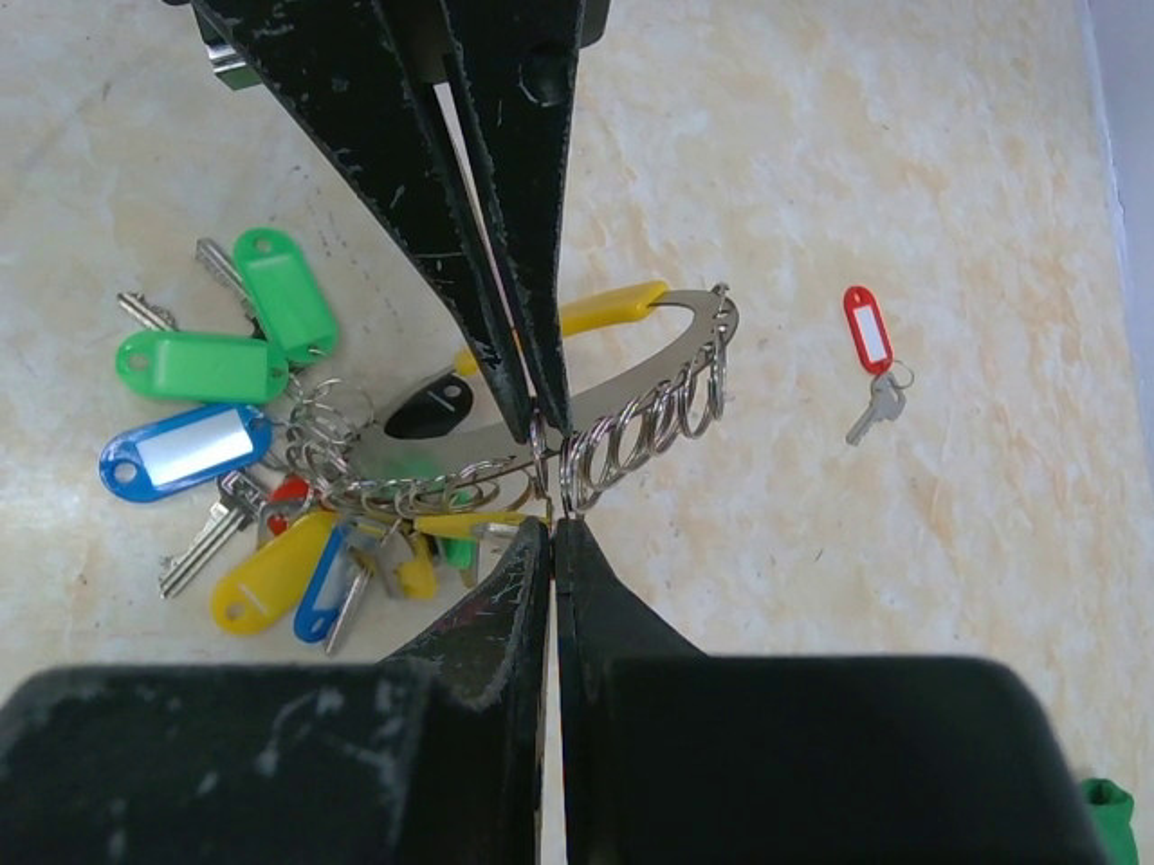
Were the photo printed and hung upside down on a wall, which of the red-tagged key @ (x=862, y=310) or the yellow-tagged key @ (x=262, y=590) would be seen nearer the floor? The red-tagged key
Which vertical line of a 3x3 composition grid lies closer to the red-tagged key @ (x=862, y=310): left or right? Right
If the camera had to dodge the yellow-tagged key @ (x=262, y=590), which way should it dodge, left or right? Right
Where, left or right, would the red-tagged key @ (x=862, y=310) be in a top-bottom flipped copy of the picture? Right
